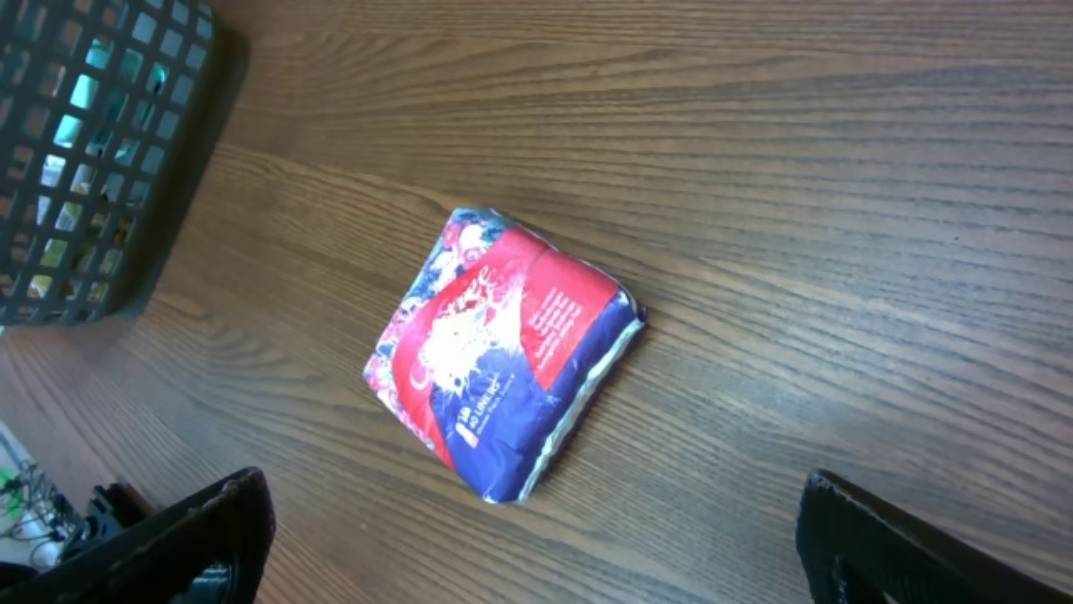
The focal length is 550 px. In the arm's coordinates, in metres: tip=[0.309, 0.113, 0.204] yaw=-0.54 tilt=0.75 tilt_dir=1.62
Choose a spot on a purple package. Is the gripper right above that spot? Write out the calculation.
Purple package: at (512, 329)
Spot straight below the gripper: (722, 433)
Gap right in the image ≈ -0.095 m
Gap up in the image ≈ 0.053 m
Image right, in the arm's axes = (cos(yaw), sin(yaw)) = (cos(-0.54), sin(-0.54)) = (0.858, -0.514)
Image up, in the arm's axes = (-sin(yaw), cos(yaw)) = (0.514, 0.858)
Move = gap right × image right + gap up × image up = -0.095 × (0.858, -0.514) + 0.053 × (0.514, 0.858) = (-0.054, 0.094) m
Target = tip + move = (0.309, 0.113) + (-0.054, 0.094) = (0.255, 0.207) m
Length of the move = √((-0.054)² + 0.094²) = 0.108 m
Lined up (within 0.02 m)? 0.108 ≥ 0.02, so no
